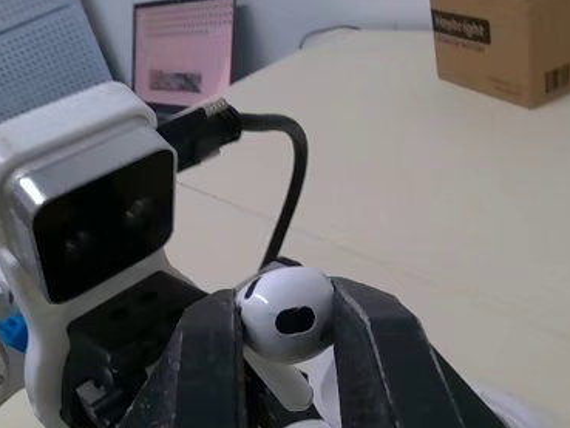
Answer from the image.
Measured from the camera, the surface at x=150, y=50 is 1.191 m away.
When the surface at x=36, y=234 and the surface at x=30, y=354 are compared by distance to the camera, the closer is the surface at x=36, y=234.
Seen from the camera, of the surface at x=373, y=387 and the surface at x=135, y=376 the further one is the surface at x=135, y=376.
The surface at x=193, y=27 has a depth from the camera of 1.089 m.
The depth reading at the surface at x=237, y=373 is 0.070 m.
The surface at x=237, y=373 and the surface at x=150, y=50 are 1.200 m apart.
